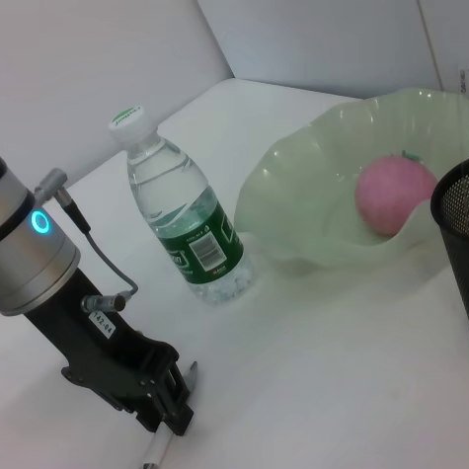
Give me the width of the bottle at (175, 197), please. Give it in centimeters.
6 cm.
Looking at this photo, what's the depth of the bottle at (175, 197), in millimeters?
462 mm.
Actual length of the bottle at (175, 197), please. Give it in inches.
7 in.
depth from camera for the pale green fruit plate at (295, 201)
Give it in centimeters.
56 cm.
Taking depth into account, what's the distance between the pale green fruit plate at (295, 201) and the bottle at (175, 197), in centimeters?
14 cm.
